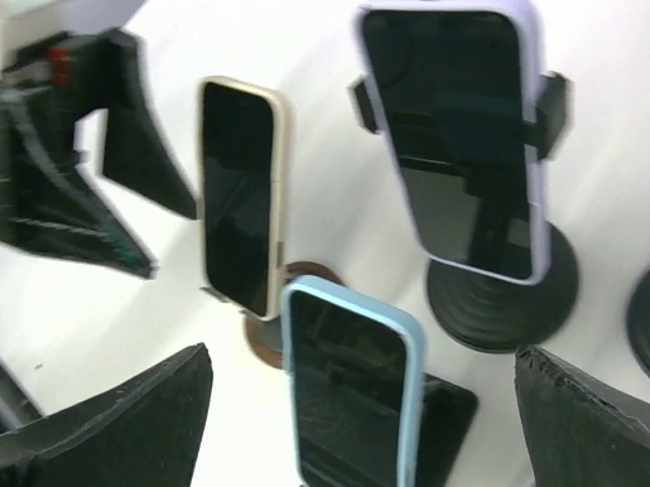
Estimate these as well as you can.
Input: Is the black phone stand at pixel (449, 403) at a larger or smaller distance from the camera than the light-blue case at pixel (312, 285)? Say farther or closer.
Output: farther
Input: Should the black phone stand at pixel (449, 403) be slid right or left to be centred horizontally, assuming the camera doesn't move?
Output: left
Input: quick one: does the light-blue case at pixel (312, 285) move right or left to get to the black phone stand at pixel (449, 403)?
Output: right
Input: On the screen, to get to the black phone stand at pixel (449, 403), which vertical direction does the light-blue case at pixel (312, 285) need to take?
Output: down
